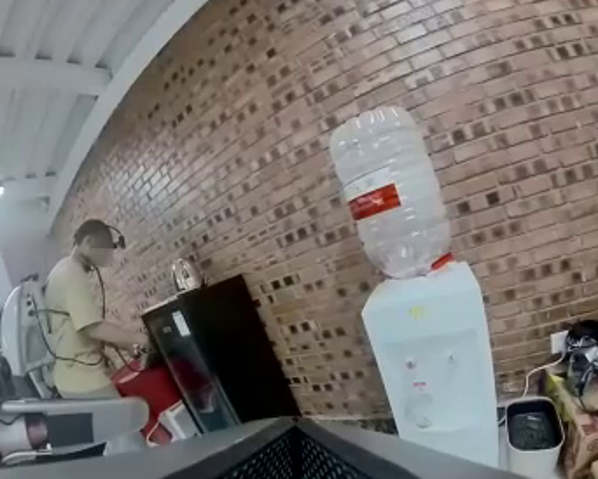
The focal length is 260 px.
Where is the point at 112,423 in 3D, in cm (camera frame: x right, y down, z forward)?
(-11.2, 10.2, 11.1)

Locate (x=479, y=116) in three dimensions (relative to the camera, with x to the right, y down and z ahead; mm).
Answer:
(609, -451, 803)

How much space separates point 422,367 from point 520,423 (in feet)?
2.01

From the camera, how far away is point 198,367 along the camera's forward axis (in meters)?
0.99

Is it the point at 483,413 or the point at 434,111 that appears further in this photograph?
the point at 434,111

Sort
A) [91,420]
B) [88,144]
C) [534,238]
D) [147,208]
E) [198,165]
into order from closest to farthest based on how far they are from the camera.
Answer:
[91,420] < [534,238] < [198,165] < [147,208] < [88,144]

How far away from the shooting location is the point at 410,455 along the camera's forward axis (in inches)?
2.45

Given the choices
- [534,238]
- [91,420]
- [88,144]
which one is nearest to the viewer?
[91,420]

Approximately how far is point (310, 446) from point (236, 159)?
129.7 cm

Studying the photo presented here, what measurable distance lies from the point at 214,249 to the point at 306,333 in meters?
0.67

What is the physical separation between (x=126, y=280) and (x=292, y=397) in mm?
1593

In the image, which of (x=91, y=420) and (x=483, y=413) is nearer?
(x=91, y=420)

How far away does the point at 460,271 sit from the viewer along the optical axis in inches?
24.21

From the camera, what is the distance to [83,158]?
1968 mm

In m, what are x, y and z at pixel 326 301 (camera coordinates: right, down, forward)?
(0.122, 0.274, 1.148)

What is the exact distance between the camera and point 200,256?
145.5cm

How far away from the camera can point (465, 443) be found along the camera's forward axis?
0.54 meters

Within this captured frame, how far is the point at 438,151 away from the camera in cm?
88.4

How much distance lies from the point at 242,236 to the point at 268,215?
7.40 inches

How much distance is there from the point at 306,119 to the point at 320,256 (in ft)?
1.86

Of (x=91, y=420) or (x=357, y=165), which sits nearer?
(x=91, y=420)

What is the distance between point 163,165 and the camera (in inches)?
58.61

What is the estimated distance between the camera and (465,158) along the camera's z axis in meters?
0.84
